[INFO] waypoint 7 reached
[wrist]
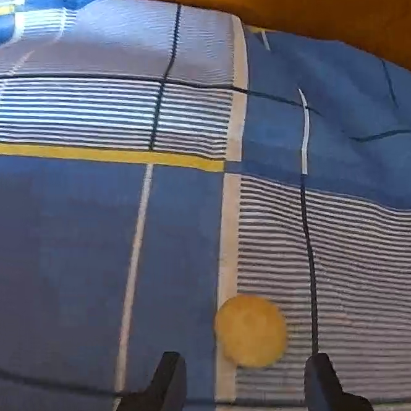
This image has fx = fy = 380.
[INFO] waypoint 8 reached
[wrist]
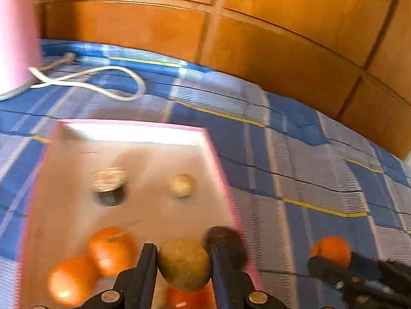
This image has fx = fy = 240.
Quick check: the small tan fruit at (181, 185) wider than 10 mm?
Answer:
Yes
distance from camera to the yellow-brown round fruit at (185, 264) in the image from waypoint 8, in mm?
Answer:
109 mm
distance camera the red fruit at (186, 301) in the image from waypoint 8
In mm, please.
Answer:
164 mm
